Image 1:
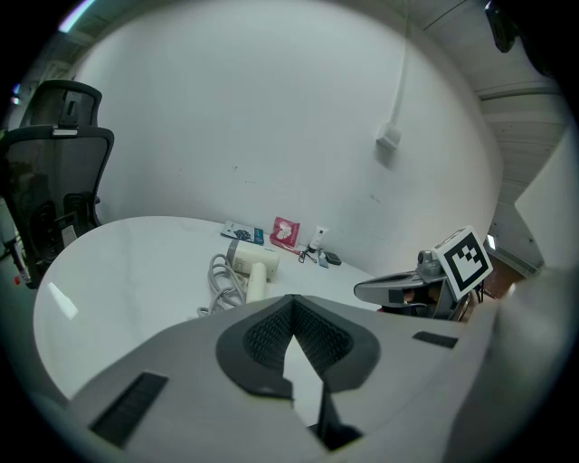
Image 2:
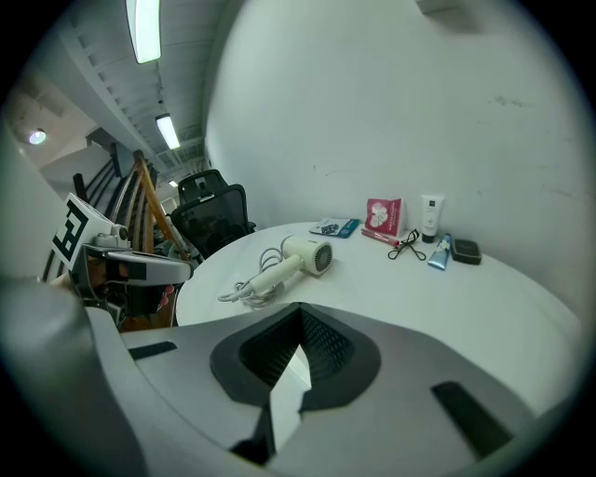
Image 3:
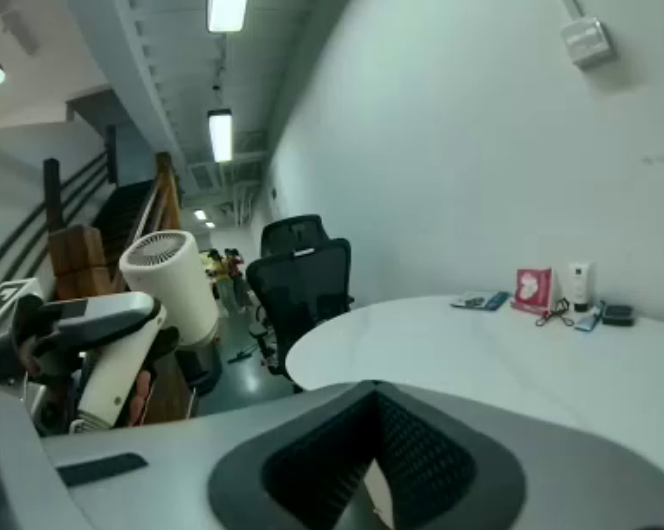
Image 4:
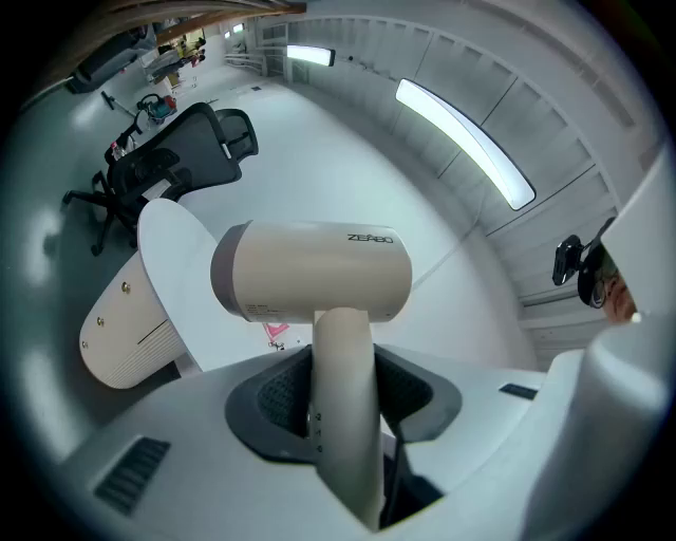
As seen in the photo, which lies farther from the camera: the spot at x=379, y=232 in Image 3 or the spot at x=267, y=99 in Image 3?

The spot at x=267, y=99 in Image 3

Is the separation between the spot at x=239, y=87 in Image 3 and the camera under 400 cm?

Yes

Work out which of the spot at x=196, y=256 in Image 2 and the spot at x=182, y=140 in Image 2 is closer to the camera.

The spot at x=196, y=256 in Image 2

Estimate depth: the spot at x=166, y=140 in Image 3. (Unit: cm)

About 244.9 cm

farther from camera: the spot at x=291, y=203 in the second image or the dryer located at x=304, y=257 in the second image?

The spot at x=291, y=203 in the second image

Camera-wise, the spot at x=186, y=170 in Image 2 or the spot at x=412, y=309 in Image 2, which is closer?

The spot at x=412, y=309 in Image 2

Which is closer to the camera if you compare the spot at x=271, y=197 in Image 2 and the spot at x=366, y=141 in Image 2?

The spot at x=366, y=141 in Image 2

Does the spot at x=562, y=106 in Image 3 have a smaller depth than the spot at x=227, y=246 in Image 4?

No

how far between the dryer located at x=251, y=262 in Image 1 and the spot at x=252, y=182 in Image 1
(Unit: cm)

About 32.7 cm

